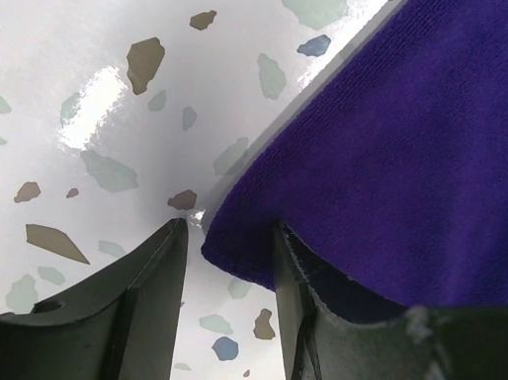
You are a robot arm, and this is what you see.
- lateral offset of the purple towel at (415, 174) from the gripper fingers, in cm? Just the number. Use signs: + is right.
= 7.1
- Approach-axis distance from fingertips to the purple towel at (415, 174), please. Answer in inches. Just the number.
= 0.5
